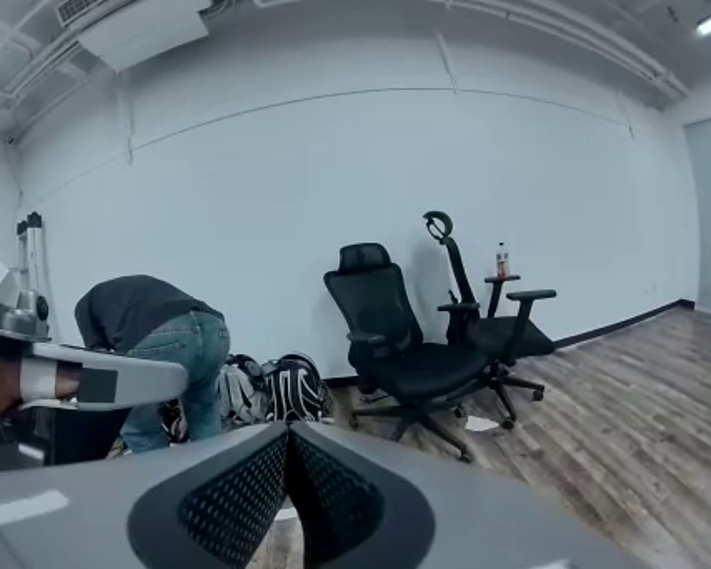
- the surface at (308, 253) camera range (feet): 5.8
- the surface at (380, 87) observed depth (feet): 5.6
- d(the surface at (290, 398), the surface at (303, 128)) (feet): 6.0
- camera depth of the surface at (453, 140) (feet): 6.0
- the surface at (492, 325) distance from lens (feet): 5.2
- range to the surface at (312, 92) (feet): 5.4
